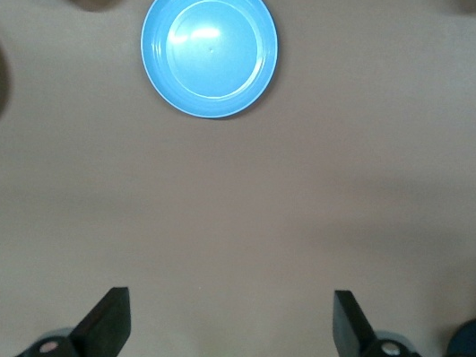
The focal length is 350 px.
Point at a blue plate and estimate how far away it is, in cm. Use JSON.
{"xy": [208, 30], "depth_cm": 51.2}
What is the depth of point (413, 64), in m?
0.514
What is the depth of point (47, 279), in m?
0.629
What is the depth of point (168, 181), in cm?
57.4
